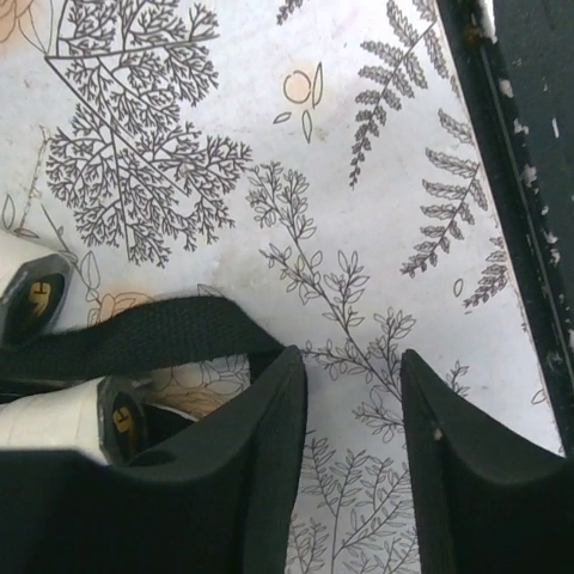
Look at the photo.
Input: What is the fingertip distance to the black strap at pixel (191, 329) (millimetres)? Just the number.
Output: 49
